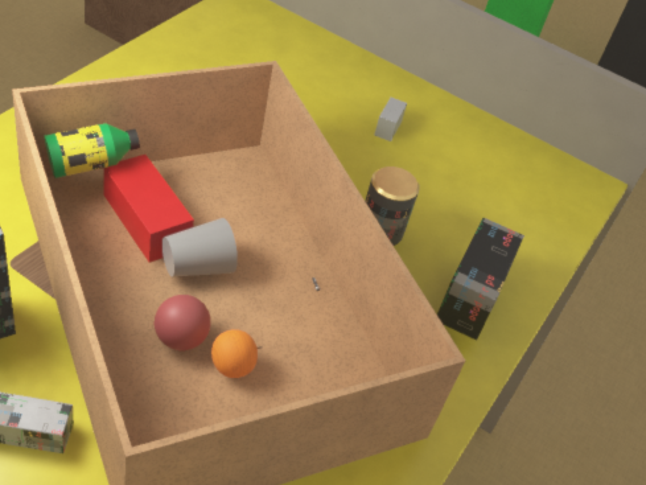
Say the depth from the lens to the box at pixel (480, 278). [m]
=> 1.22 m
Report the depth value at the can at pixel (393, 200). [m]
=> 1.29 m
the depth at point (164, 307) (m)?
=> 1.12 m
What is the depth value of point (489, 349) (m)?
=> 1.26 m
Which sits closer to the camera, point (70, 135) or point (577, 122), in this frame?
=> Point (70, 135)
